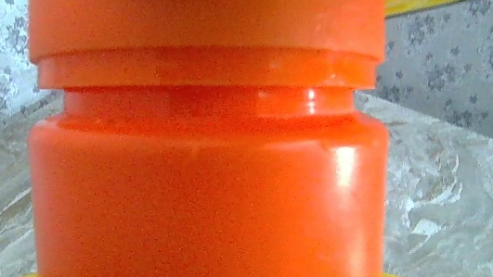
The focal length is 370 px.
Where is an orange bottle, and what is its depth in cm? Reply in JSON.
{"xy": [209, 165], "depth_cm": 4.4}
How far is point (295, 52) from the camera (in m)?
0.046
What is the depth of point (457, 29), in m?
0.539
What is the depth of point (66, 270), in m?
0.051
